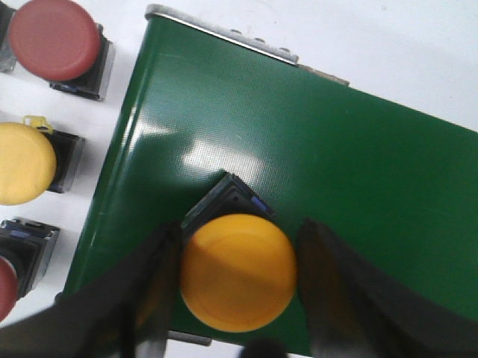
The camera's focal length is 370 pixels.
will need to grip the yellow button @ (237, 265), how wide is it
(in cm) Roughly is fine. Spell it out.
Four centimetres.

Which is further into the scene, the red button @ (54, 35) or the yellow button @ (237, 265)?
The red button.

